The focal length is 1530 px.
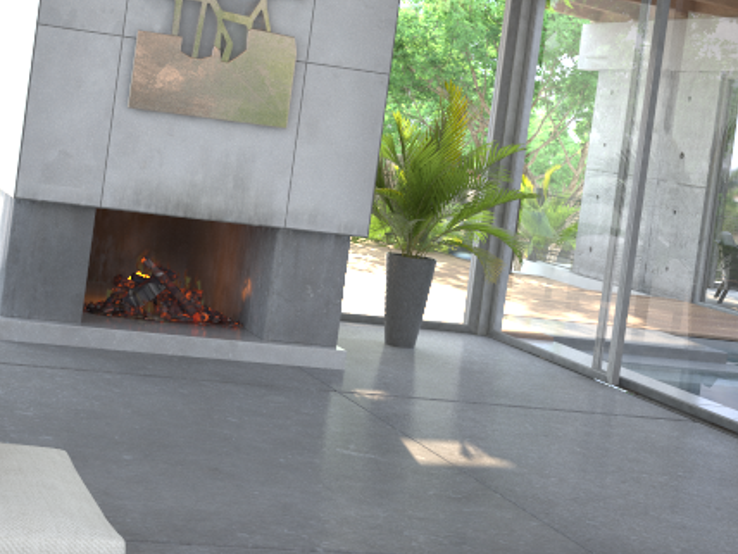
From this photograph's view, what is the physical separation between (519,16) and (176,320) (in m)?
3.88

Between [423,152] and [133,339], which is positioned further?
[423,152]

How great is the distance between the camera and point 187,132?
8.36 meters

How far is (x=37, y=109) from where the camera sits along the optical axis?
317 inches

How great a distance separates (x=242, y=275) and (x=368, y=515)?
3867 mm

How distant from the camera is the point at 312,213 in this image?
342 inches

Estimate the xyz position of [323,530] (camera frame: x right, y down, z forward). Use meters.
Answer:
(-0.16, 0.86, 5.33)

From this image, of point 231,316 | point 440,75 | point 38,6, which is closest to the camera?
point 38,6

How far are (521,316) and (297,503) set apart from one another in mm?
5554

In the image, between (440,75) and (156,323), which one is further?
(440,75)

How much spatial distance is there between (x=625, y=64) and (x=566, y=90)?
0.76 meters

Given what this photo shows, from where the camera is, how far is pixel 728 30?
9.07 meters

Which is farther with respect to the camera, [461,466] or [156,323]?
[156,323]

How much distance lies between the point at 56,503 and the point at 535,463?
11.3ft

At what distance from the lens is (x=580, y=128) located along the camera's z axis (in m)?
10.4

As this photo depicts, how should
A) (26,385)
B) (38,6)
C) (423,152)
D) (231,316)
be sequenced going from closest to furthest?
(26,385), (38,6), (231,316), (423,152)

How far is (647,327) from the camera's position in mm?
9645

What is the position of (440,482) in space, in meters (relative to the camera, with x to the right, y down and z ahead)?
(0.28, 0.82, 6.35)

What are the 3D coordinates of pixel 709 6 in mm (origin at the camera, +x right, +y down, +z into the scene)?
(2031, -1626, 9275)

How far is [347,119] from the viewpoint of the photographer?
28.5ft

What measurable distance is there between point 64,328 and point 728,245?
148 inches

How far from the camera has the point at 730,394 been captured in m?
8.80

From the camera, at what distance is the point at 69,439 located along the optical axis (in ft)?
20.0
